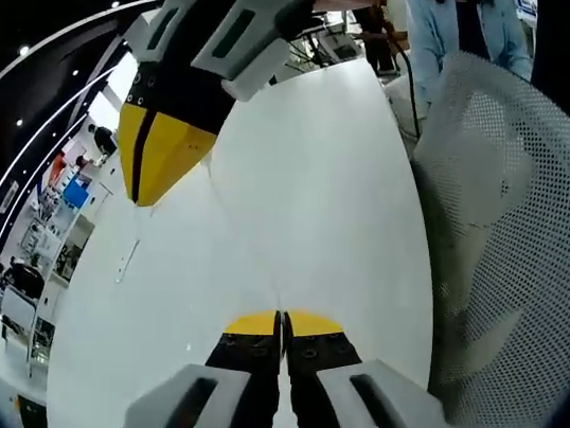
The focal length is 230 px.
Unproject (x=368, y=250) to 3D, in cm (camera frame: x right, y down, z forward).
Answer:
(8.9, 3.9, 22.5)

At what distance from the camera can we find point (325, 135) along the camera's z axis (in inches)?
15.24

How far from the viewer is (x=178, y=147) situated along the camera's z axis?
0.093 m

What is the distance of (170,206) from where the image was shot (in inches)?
19.60

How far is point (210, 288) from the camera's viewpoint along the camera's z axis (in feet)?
0.945

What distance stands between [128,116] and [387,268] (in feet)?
0.796

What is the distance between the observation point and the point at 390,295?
0.611 ft

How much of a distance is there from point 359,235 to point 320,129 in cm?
24.9

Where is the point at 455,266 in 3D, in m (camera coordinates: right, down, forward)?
(0.170, 0.054, 0.172)

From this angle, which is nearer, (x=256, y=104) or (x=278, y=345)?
(x=278, y=345)

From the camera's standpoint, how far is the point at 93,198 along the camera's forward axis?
6.136 feet

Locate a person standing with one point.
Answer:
(468, 14)

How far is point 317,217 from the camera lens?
0.284 m

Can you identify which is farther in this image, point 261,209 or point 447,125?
point 261,209

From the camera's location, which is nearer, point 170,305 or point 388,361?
point 388,361

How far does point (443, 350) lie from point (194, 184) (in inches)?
21.53

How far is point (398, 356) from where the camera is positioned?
0.482ft

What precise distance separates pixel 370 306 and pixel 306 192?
0.603 ft
